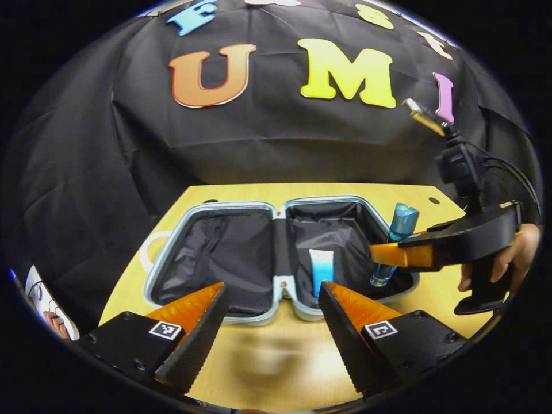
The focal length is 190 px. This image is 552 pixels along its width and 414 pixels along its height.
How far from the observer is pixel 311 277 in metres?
0.30

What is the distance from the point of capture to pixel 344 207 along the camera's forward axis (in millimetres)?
439

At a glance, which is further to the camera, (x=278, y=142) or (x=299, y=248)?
(x=278, y=142)

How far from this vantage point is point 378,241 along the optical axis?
13.25 inches

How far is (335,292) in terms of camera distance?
0.12 m

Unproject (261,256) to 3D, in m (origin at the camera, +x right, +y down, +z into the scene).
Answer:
(-0.025, 0.096, 0.304)

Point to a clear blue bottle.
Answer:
(398,230)

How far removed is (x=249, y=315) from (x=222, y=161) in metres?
0.55

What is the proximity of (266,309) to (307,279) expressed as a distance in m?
0.12

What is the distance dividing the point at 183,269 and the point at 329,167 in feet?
1.85

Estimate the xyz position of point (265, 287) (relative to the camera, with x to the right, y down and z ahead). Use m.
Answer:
(-0.016, 0.130, 0.241)

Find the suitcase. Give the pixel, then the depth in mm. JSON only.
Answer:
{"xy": [233, 204], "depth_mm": 417}

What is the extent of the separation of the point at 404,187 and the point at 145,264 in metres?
0.87

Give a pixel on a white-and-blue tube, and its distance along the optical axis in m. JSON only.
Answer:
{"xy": [321, 267], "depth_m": 0.299}

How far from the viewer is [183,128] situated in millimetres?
524

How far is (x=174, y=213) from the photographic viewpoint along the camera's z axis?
0.50m

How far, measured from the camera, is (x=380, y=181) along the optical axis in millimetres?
643

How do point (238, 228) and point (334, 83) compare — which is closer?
point (238, 228)

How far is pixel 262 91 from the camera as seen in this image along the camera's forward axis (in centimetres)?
47.0

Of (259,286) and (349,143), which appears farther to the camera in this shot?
(349,143)
